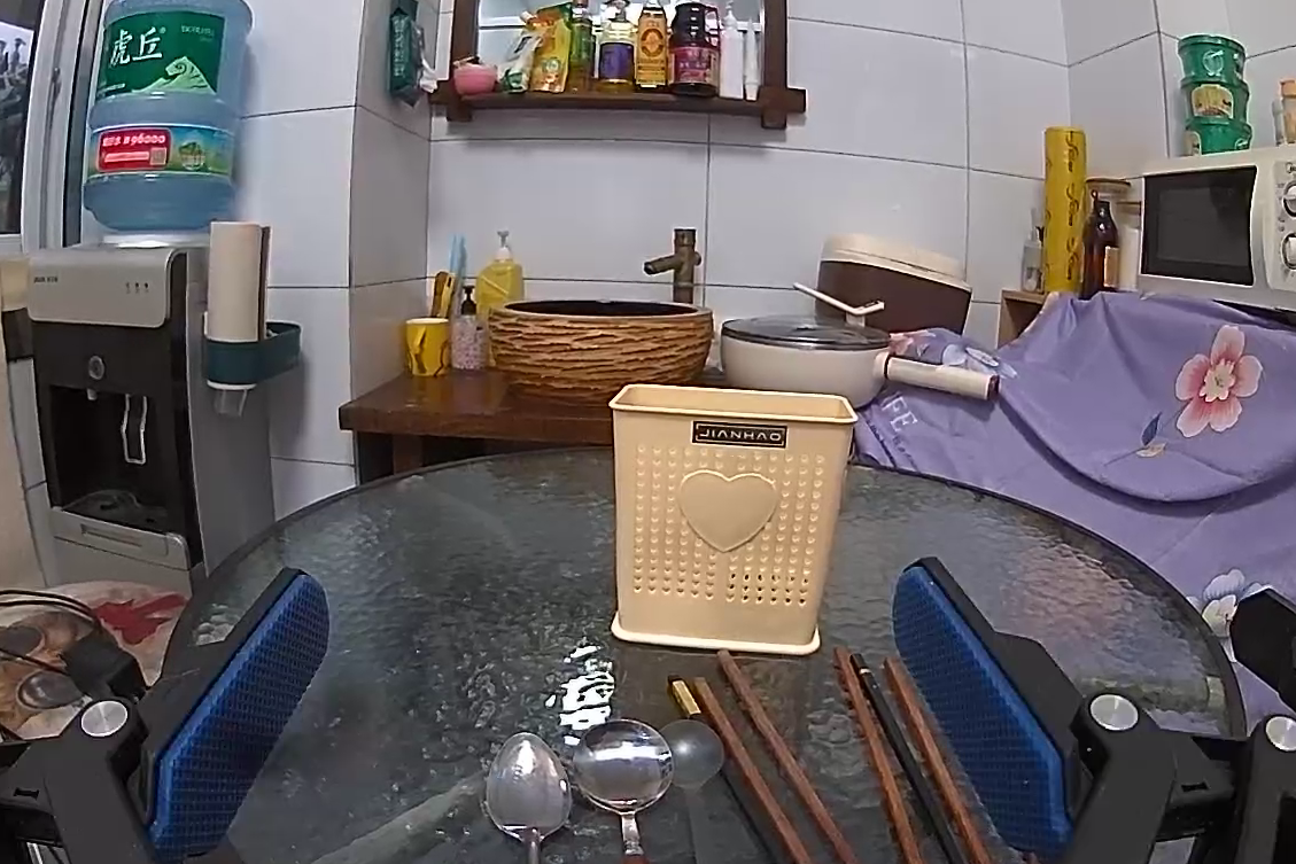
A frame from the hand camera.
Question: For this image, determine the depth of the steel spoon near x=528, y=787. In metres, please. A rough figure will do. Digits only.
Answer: 0.26

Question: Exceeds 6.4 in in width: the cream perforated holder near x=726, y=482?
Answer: No.

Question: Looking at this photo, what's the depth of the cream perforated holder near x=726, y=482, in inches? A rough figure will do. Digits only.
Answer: 16

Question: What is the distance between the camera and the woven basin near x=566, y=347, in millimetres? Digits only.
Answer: 1052

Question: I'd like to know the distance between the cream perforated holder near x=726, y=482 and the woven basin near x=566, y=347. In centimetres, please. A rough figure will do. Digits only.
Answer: 68

